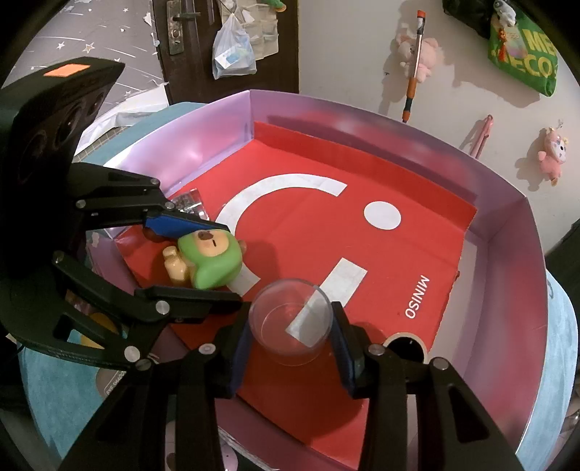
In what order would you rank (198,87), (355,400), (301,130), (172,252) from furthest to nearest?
(198,87), (301,130), (172,252), (355,400)

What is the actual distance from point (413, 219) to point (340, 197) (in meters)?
0.067

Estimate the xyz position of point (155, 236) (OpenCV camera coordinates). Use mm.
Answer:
(-107, -12, 152)

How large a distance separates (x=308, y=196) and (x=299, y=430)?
0.174 meters

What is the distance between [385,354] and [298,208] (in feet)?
0.447

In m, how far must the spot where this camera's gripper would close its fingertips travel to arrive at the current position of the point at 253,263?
0.045

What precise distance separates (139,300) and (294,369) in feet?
0.285

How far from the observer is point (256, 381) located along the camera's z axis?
10.6 centimetres

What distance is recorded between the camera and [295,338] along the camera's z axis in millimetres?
88

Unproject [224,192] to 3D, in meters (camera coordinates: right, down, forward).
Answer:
(-0.062, -0.055, 0.197)

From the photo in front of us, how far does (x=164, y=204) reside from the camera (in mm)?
126

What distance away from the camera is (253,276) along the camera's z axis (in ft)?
0.479

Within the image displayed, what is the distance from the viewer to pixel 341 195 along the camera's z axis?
0.618 feet

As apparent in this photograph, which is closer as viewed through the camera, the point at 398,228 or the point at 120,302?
the point at 120,302

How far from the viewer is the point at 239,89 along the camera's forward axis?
2.693 ft

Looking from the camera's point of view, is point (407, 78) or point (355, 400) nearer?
point (355, 400)

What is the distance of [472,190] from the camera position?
138 millimetres

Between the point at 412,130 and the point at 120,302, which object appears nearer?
the point at 120,302

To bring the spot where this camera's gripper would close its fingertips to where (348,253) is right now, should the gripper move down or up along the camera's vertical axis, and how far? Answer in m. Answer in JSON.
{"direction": "up", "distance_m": 0.035}

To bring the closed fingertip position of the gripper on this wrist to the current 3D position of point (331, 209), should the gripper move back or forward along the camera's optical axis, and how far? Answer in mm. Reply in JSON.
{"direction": "forward", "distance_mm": 50}

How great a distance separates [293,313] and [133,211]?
113mm

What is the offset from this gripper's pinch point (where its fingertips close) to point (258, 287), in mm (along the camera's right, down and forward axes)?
(-22, -13, 11)

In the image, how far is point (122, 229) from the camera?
0.169 m

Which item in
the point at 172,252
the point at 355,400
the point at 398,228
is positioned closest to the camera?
the point at 355,400

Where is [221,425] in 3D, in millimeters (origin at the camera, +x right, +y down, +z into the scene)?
(-38, 96, 91)

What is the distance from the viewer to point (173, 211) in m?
0.128

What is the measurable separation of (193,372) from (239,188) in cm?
17.2
